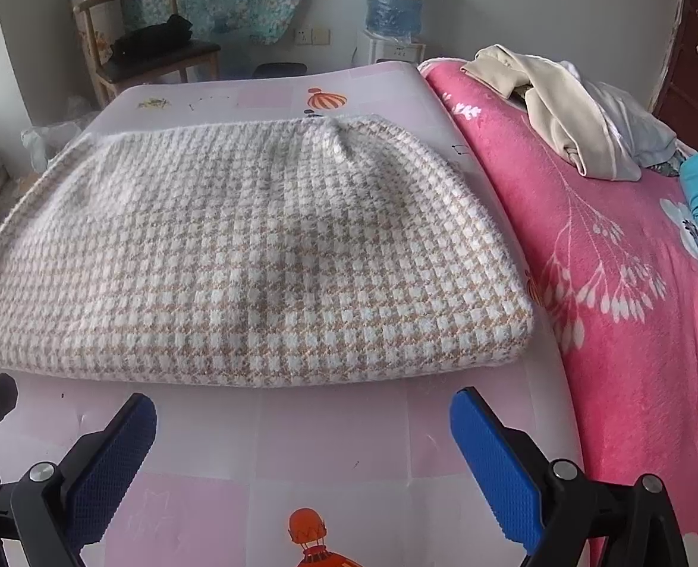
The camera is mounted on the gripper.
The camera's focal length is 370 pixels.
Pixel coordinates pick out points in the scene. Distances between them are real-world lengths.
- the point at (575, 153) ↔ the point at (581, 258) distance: 20 cm.
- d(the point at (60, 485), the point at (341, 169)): 30 cm.
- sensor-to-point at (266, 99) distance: 53 cm.
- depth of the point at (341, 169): 31 cm.
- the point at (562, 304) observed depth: 29 cm.
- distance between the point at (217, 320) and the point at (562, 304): 29 cm.
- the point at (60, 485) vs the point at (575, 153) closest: The point at (60, 485).
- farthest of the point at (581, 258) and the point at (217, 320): The point at (581, 258).
